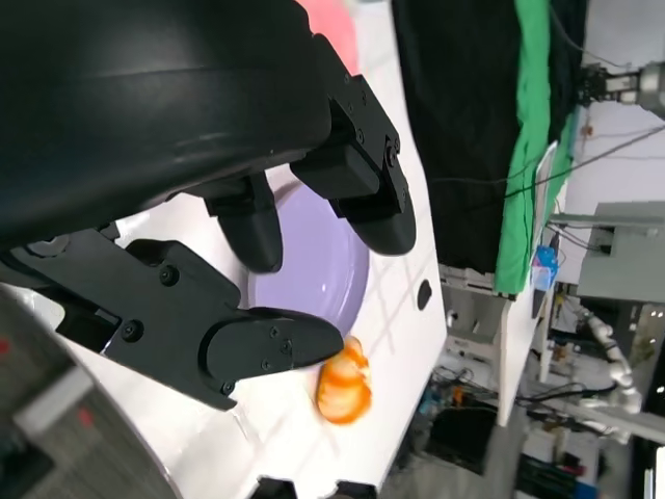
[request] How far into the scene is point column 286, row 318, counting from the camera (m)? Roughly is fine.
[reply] Approximately 0.11 meters.
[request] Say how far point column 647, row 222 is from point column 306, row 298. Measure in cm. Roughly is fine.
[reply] Around 145 centimeters.
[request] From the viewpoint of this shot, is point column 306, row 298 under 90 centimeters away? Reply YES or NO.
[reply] YES
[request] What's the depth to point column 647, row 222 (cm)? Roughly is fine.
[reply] Maybe 139 centimeters.
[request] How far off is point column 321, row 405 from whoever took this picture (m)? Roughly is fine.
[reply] Roughly 0.49 meters from the viewpoint.
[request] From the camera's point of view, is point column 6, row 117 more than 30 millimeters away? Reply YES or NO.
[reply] YES
